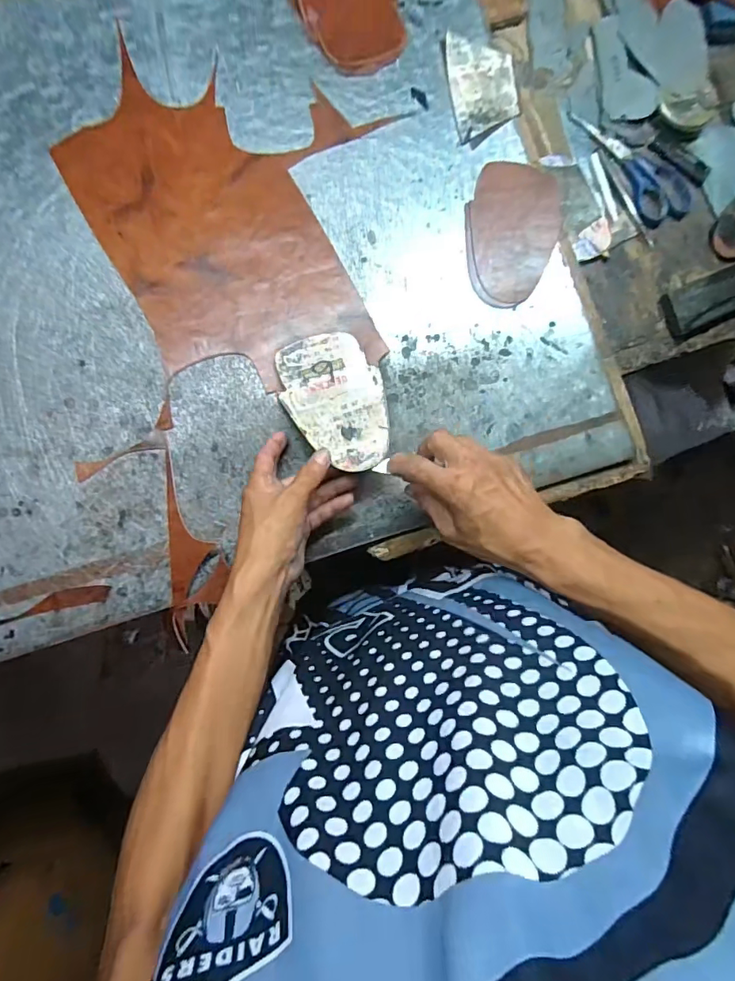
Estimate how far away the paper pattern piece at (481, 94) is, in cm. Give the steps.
Opposite edges: (448, 31), (467, 143)
Real size across the view ≈ 12.5 cm
Size in pixels = √((467 - 448)² + (143 - 31)²) = 114 px
Focal length ≈ 500 px
Distance = focal length · real size / size in pixels = 500 · 12.5 / 114 = 54.8 cm
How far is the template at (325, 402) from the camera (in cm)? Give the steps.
Opposite edges: (340, 332), (340, 471)
Real size across the view ≈ 13.4 cm
Size in pixels = 471 - 332 = 139 px
Distance = focal length · real size / size in pixels = 500 · 13.4 / 139 = 48.2 cm
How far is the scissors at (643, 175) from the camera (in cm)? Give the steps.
Opposite edges: (573, 112), (651, 229)
Real size across the view ≈ 16.7 cm
Size in pixels = √((651 - 573)² + (229 - 112)²) = 141 px
Distance = focal length · real size / size in pixels = 500 · 16.7 / 141 = 59.2 cm
